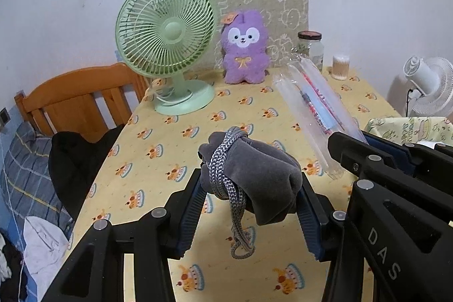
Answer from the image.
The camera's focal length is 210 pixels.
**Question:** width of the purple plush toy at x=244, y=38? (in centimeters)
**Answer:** roughly 12.4 cm

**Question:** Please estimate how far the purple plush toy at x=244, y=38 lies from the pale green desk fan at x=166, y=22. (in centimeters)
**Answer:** roughly 26.9 cm

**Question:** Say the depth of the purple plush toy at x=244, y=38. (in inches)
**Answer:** roughly 21.9 in

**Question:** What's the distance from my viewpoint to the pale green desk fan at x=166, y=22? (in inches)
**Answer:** roughly 13.1 in

